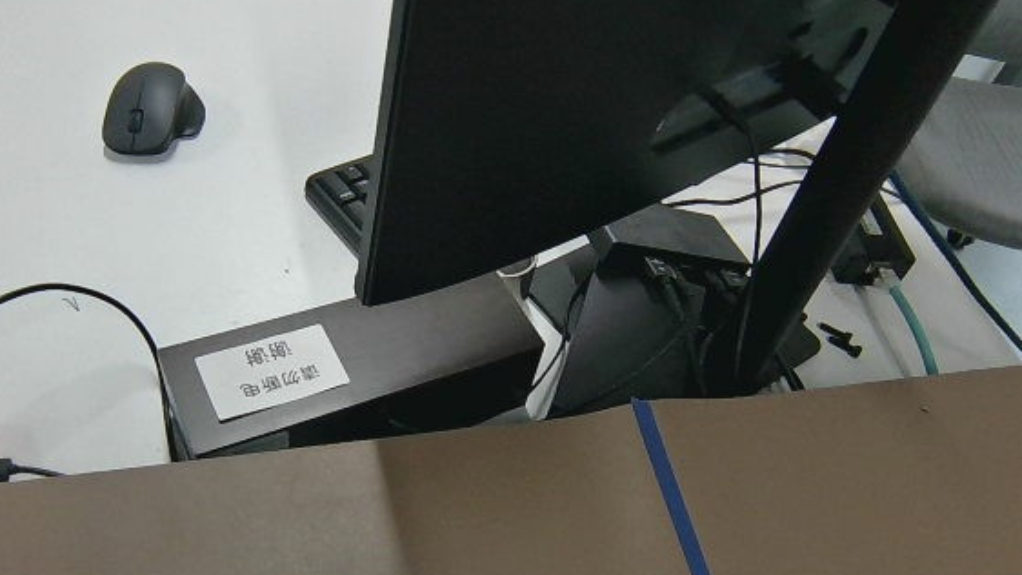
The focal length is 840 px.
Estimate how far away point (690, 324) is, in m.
0.601
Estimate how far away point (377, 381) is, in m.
0.507
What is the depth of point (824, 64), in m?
0.528
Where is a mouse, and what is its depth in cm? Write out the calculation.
Pixel: (155, 108)
Edges: (102, 134), (189, 88)
Apparent span = sqrt((189 - 102)**2 + (134 - 88)**2) = 98 px
Physical span ~ 8.3 cm
Depth = focal length * physical span / apparent span = 840 * 8.3 / 98 = 71.1 cm
